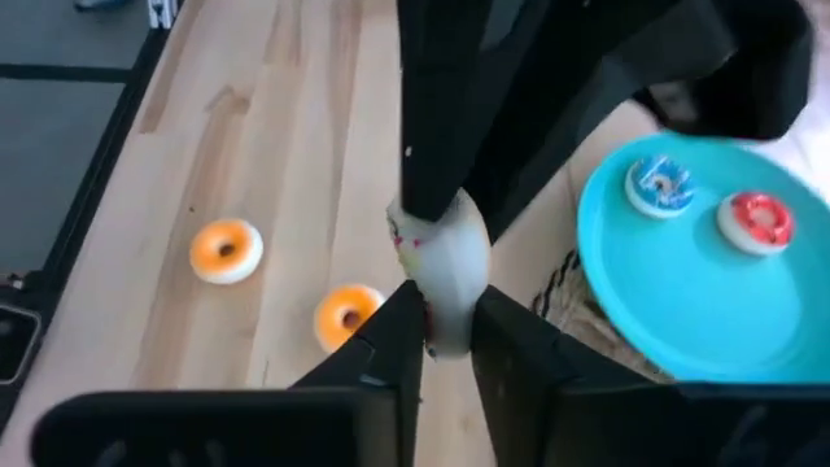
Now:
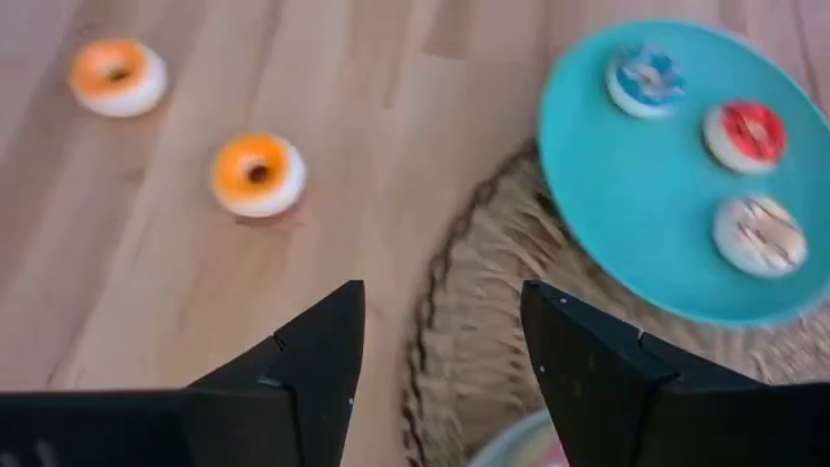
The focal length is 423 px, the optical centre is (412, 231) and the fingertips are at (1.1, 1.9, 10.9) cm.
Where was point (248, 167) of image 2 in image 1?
[342, 314]
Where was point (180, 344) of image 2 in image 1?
out of view
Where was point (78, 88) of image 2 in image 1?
[197, 265]
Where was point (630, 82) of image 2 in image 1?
[647, 191]
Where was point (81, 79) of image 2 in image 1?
[199, 257]
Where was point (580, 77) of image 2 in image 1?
[604, 191]
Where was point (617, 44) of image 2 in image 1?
[632, 161]
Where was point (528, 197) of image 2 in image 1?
[577, 303]
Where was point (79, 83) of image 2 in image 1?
[198, 260]
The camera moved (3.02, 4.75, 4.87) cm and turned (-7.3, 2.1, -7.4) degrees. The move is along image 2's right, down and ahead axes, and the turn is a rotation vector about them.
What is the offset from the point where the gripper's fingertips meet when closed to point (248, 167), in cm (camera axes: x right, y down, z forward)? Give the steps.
In image 1: (342, 314)
Lens distortion: small
Without the rotation = (342, 314) rotated by (7.3, -2.1, 7.4) degrees = (321, 249)
Parallax in y = 249 − 167 = 82 px
Pixels from centre = 249 − 231 = 18 px
Depth = (focal length × move down − pixels from centre × move ahead) ÷ parallax = (423 × 4.75 − 18 × 4.87) ÷ 82 = (2009.25 − 87.66) ÷ 82 = 1921.59 ÷ 82 = 23.4 cm
Right of the camera = (x − centre x) × depth ÷ focal length = (248 − 412) × 23.4 ÷ 423 = -9.1 cm
Down from the camera = (y − centre y) × depth ÷ focal length = (167 − 231) × 23.4 ÷ 423 = -3.5 cm
From the fingertips = (right, down, depth) − fingertips = (-9.1, -3.5, 23.4) − (1.1, 1.9, 10.9) = (-10.2, -5.4, 12.5) cm
Between the fingers? no
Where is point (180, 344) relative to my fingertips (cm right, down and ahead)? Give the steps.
In image 1: out of view, so can't triangulate
Depth ≈ 21.4 cm
Right of the camera = (x − centre x) × depth ÷ focal length = (180 − 412) × 21.4 ÷ 423 = -11.7 cm
Down from the camera = (y − centre y) × depth ÷ focal length = (344 − 231) × 21.4 ÷ 423 = 5.7 cm
From the fingertips = (right, down, depth) − fingertips = (-11.7, 5.7, 21.4) − (1.1, 1.9, 10.9) = (-12.8, 3.8, 10.5) cm
Between the fingers? no
